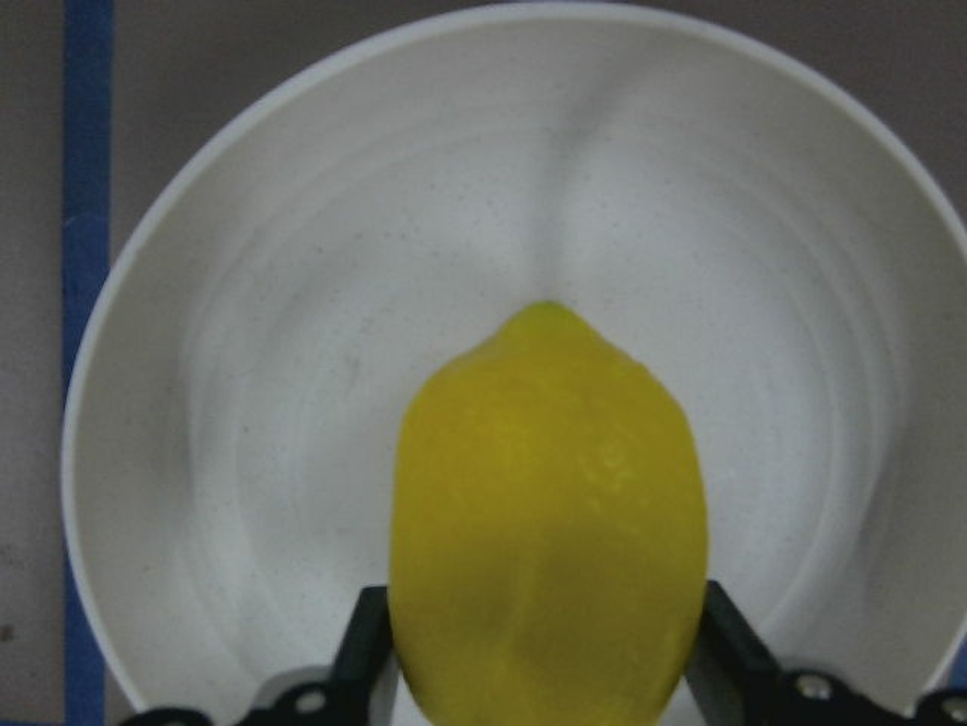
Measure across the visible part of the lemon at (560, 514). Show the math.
Physical span ≈ 5.7 cm
Edges: (393, 514), (704, 514)
Span in pixels = 704 − 393 = 311 px
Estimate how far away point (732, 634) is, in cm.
12.9
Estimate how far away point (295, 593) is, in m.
0.171
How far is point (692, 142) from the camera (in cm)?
14.7
